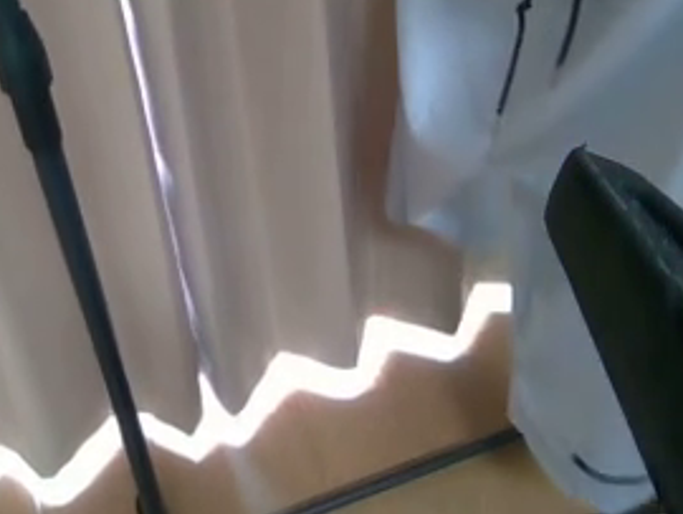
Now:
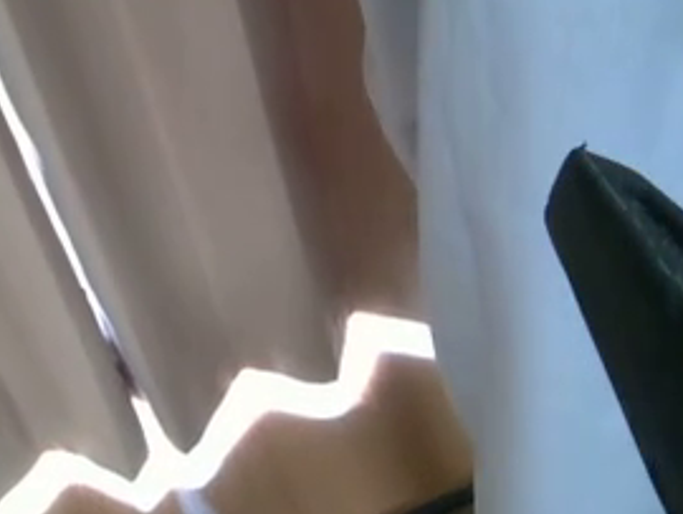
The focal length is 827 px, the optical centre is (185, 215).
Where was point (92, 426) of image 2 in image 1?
[167, 394]
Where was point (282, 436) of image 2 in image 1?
[309, 408]
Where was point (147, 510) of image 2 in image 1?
[198, 460]
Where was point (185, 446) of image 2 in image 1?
[234, 411]
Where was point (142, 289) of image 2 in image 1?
[227, 284]
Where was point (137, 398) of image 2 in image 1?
[204, 370]
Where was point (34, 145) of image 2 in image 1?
[170, 174]
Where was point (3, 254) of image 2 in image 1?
[134, 251]
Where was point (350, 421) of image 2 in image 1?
[363, 399]
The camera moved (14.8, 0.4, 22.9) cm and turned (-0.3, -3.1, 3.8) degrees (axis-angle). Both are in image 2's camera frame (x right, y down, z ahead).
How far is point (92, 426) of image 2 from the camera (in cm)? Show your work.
In image 1: (167, 394)
Lens distortion: small
With the camera's turn undone = (167, 394) rotated by (0.3, 3.1, -3.8) degrees = (223, 389)
Disparity in x = 223 - 92 = 131 px
Pixels from centre = 223 - 185 = 38 px
Depth = (focal length * move right - pixels from centre * move ahead) / disparity = (827 * 14.8 - 38 * 22.9) / 131 = (12239.6 - 870.2) / 131 = 11369.4 / 131 = 86.8 cm
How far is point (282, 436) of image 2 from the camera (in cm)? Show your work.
In image 1: (309, 408)
Lens distortion: small
With the camera's turn undone = (309, 408) rotated by (0.3, 3.1, -3.8) degrees = (368, 395)
Disparity in x = 368 - 282 = 86 px
Pixels from centre = 368 - 185 = 183 px
Depth = (focal length * move right - pixels from centre * move ahead) / disparity = (827 * 14.8 - 183 * 22.9) / 86 = (12239.6 - 4190.7) / 86 = 8048.9 / 86 = 93.6 cm
